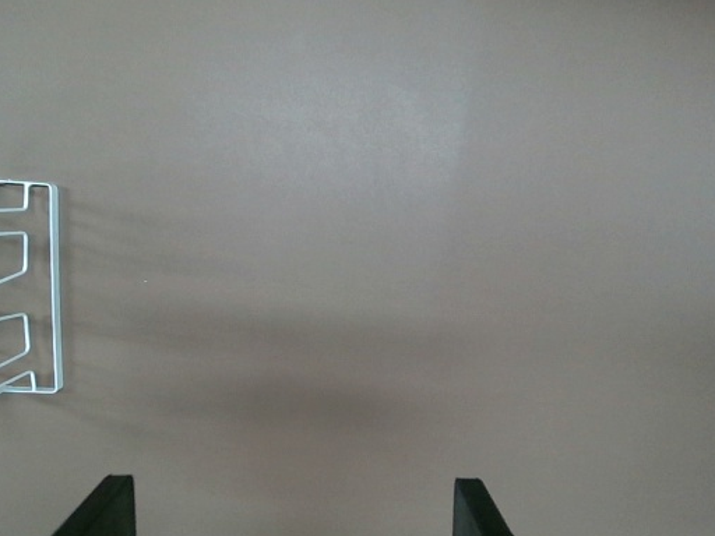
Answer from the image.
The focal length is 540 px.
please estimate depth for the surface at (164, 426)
590mm

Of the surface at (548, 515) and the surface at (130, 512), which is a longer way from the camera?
the surface at (548, 515)

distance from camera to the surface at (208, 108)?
551mm

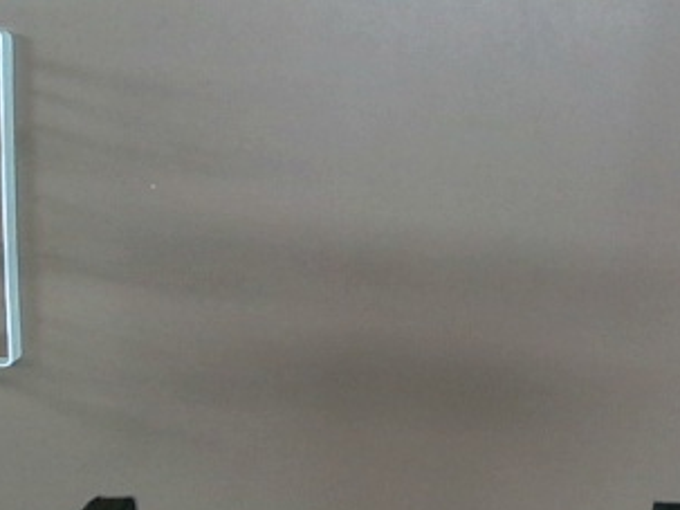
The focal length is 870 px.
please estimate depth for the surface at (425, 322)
596mm

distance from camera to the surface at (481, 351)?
595mm

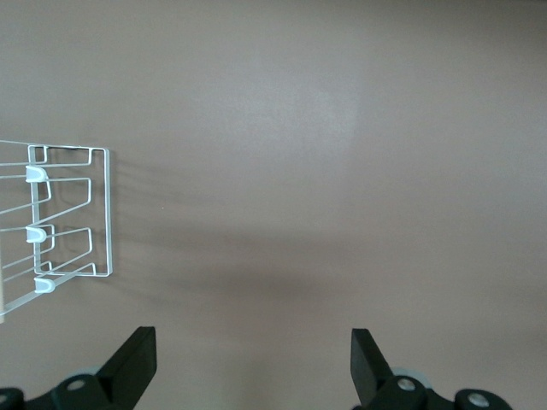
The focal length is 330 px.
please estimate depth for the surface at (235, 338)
617mm

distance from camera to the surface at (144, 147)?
567mm

